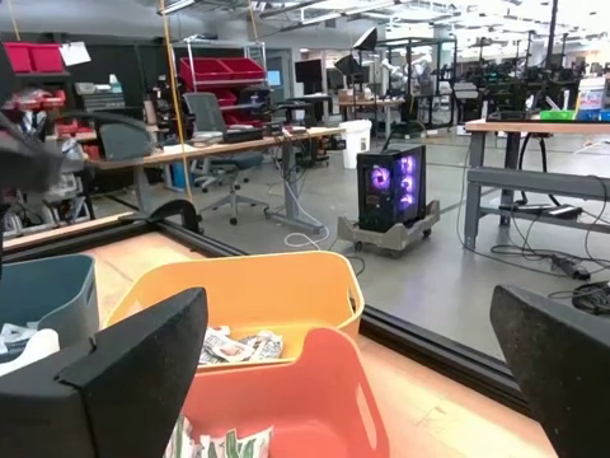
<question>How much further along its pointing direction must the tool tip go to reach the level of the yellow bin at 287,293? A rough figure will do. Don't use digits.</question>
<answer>thirty centimetres</answer>
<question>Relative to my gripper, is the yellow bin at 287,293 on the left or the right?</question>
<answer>left</answer>
